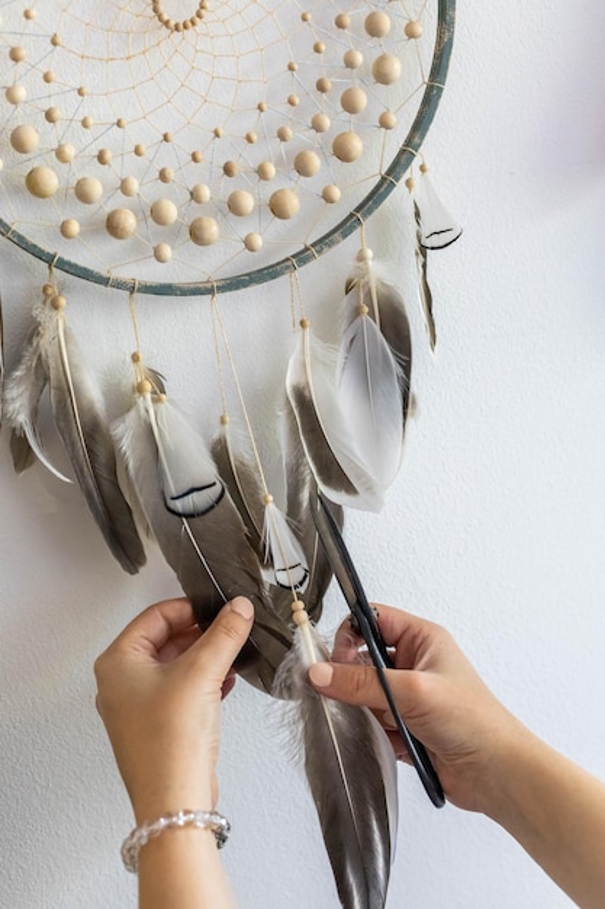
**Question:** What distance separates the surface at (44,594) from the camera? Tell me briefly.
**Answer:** Maybe 84.7 centimetres.

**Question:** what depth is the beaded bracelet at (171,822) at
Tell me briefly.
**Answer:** Close to 74.4 centimetres.

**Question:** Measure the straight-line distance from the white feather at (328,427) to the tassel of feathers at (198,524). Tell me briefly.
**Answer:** About 10.1 centimetres apart.

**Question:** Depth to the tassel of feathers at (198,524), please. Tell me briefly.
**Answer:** Approximately 80.4 centimetres.

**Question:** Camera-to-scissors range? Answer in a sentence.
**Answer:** Its depth is about 80.5 centimetres.

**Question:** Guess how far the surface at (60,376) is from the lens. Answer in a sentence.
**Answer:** The camera is 79.7 centimetres from the surface at (60,376).

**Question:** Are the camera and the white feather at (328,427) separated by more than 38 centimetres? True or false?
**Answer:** true

